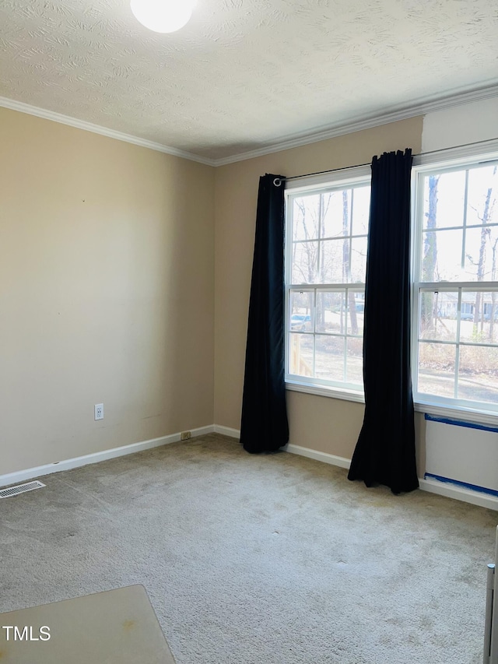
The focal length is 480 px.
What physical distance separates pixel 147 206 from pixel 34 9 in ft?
6.41

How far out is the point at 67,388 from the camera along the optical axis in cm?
358

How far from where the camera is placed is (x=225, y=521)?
110 inches

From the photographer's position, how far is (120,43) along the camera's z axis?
2385mm

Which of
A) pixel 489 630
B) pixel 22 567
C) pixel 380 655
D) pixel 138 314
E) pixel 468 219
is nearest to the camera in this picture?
pixel 489 630

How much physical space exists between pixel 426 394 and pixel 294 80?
86.0 inches

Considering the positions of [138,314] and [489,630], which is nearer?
[489,630]

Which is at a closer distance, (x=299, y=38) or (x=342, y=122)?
(x=299, y=38)

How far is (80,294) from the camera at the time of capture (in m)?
3.62

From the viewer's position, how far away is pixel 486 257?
3.04 meters

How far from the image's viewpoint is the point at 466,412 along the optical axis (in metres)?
3.07

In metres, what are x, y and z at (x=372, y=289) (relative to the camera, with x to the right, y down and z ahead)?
(0.87, -0.30, 3.38)

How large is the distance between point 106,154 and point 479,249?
279 centimetres

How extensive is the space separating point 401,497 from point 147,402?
7.07ft

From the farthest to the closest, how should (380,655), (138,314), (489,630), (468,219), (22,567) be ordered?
(138,314) > (468,219) > (22,567) > (380,655) > (489,630)

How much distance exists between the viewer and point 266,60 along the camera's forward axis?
2562mm

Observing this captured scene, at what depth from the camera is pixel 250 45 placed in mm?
2408

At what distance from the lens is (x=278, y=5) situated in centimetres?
208

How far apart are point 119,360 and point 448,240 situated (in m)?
2.62

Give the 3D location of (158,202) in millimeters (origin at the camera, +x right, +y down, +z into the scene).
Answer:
(-774, -1103, 4109)

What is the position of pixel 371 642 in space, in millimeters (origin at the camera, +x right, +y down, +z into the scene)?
(467, 1183, 1833)

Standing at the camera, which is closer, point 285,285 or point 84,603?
point 84,603

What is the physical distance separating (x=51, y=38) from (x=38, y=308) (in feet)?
5.64
